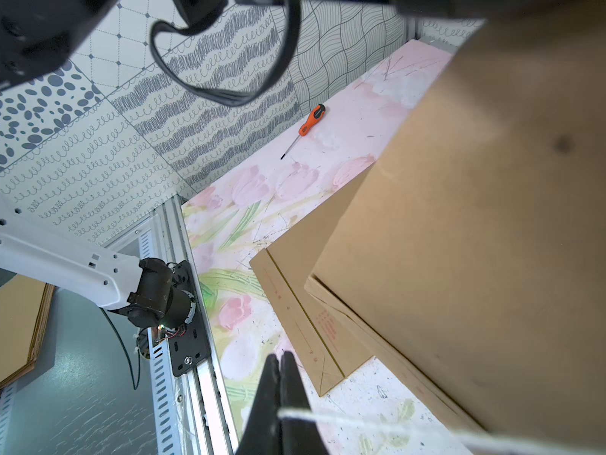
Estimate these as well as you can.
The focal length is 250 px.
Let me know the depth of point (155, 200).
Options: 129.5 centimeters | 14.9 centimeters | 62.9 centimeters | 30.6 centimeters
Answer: 62.9 centimeters
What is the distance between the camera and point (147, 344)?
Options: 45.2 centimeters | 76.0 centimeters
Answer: 45.2 centimeters
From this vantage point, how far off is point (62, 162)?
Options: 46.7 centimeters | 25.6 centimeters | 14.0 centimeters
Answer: 46.7 centimeters
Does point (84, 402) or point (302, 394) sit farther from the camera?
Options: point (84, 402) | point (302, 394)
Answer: point (84, 402)
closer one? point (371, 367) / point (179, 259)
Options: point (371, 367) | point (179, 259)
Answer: point (371, 367)
